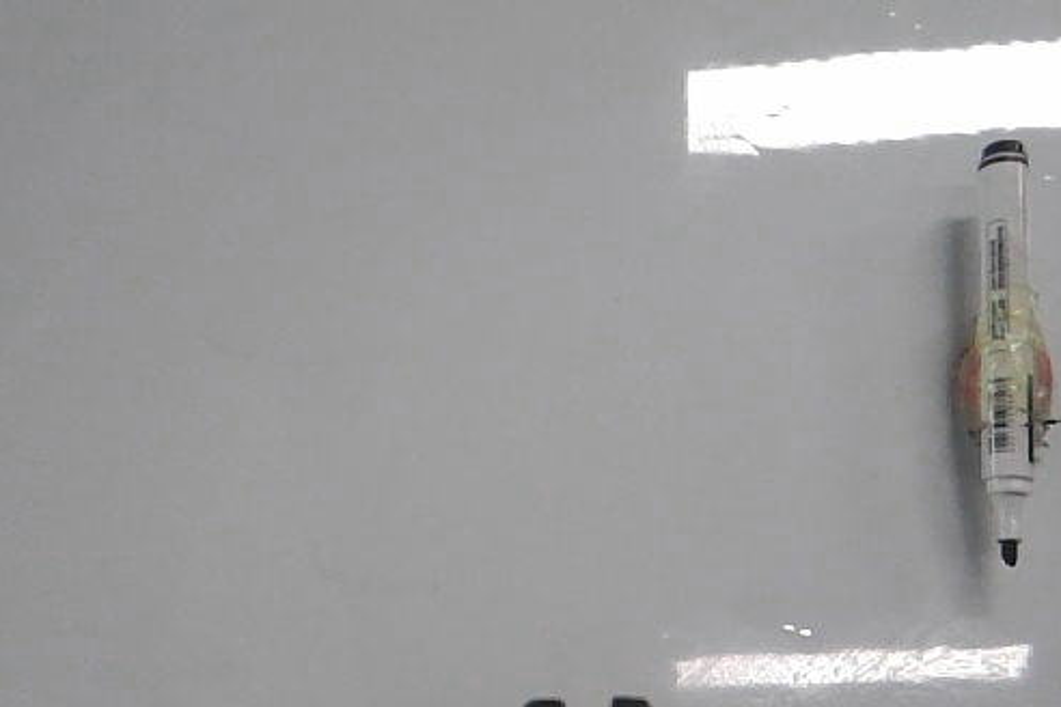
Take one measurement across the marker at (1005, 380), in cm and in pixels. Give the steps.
Real span: about 14.6 cm
Edges: (996, 141), (1013, 565)
Span in the image = sqrt((1013 - 996)^2 + (565 - 141)^2) = 424 px
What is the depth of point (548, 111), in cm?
38.2
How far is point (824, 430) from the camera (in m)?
0.349
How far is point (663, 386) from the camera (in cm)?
35.4
